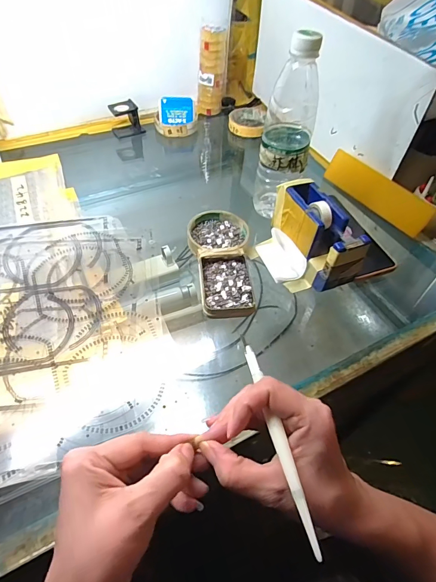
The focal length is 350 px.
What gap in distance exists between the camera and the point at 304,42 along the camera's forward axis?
38.0 cm

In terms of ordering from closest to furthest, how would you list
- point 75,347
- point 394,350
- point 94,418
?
point 94,418 → point 75,347 → point 394,350

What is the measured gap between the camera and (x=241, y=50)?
759 mm

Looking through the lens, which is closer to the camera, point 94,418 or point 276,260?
point 94,418

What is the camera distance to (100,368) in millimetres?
348

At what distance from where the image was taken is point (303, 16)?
1.987ft

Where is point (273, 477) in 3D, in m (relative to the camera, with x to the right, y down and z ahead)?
(0.035, 0.118, 0.224)

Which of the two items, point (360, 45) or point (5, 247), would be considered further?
point (360, 45)

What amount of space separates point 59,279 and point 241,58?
647 mm

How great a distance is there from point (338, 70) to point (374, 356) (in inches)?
18.65

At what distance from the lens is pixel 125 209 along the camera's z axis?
31.54 inches

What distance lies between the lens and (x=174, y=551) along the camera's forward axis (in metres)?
0.52

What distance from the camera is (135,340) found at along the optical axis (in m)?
0.37

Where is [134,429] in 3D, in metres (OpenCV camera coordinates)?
(-0.074, 0.123, 0.313)

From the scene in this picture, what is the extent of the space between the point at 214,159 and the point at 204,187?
7.1cm

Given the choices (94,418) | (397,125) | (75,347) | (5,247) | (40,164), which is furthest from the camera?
(40,164)

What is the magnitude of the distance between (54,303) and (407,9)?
648 millimetres

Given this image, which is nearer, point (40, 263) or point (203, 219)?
point (40, 263)

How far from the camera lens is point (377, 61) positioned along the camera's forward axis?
0.51 meters

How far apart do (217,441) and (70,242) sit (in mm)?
340

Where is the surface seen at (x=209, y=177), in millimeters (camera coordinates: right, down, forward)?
(-20, -284, 888)

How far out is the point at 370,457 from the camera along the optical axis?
1120 millimetres

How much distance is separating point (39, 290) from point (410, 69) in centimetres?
54.8
